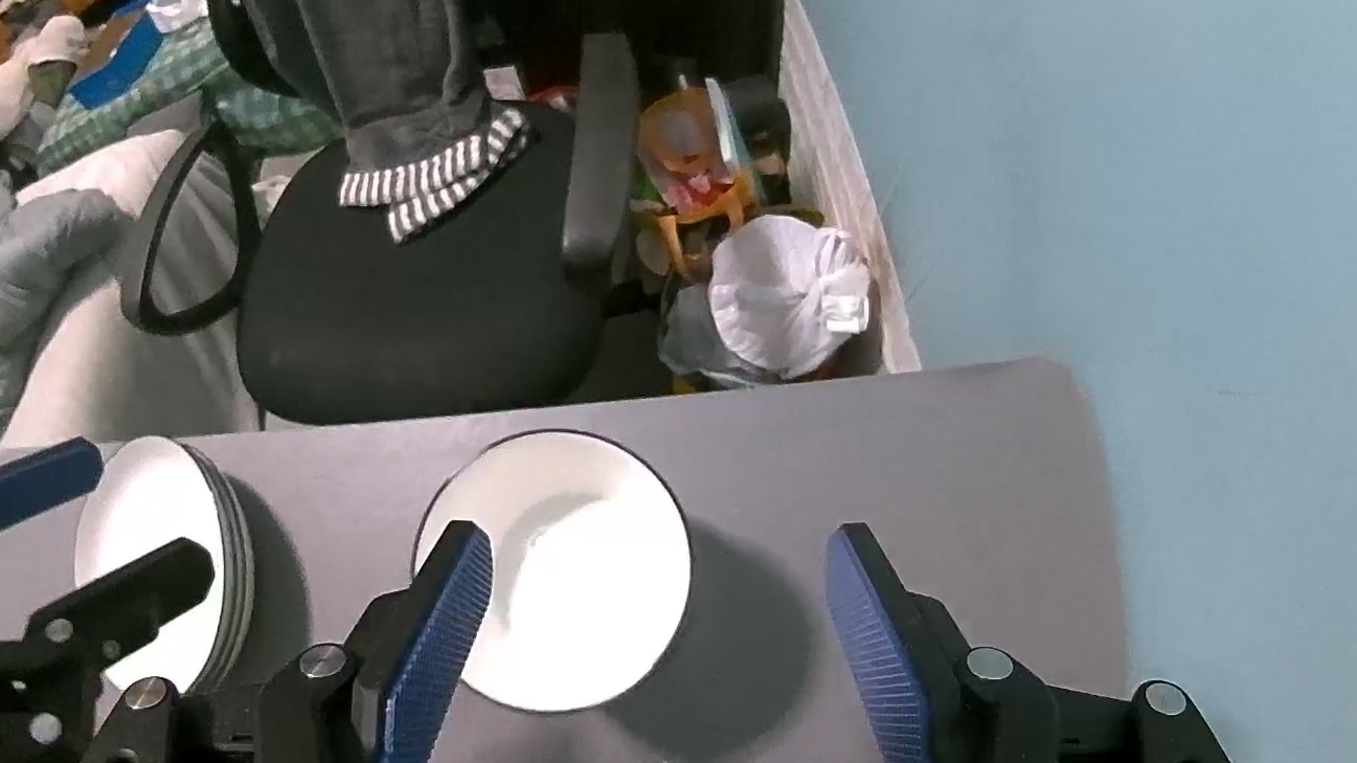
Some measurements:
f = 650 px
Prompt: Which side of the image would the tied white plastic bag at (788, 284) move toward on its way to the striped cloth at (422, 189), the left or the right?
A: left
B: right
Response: A

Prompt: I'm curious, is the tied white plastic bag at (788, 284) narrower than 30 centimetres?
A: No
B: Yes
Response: B

